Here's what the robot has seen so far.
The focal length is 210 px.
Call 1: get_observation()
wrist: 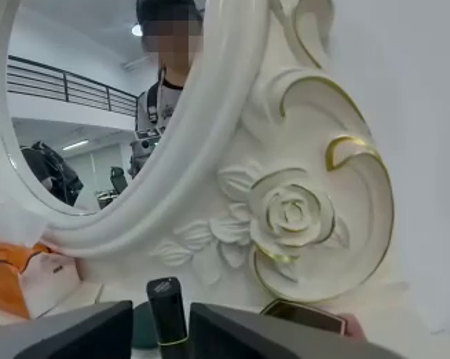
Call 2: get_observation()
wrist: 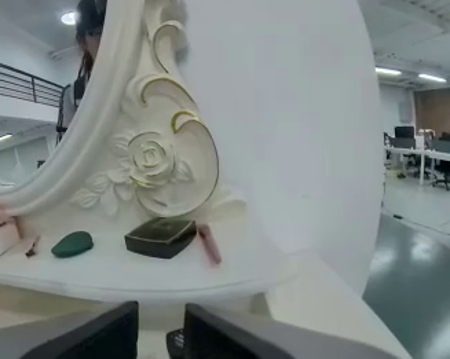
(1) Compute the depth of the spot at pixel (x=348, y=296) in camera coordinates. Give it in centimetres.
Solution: About 24.1 centimeters
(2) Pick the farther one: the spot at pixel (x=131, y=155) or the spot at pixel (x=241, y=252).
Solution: The spot at pixel (x=131, y=155)
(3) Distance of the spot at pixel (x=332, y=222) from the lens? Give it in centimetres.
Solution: About 34.0 centimeters
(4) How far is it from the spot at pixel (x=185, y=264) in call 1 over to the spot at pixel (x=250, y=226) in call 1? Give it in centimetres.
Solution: About 7.6 centimeters
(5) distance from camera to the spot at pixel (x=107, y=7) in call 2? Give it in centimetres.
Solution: About 19.3 centimeters
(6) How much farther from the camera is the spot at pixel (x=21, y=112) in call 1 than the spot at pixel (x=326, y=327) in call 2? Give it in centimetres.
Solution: 228.7 centimeters
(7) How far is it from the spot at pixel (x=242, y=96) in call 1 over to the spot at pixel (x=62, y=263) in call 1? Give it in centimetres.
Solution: About 26.1 centimeters
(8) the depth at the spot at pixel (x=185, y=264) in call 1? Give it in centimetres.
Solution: About 18.4 centimeters
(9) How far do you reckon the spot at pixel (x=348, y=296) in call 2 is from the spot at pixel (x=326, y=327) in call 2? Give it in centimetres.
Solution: About 6.7 centimeters
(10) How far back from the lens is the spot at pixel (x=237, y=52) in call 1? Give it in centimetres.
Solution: About 14.1 centimeters
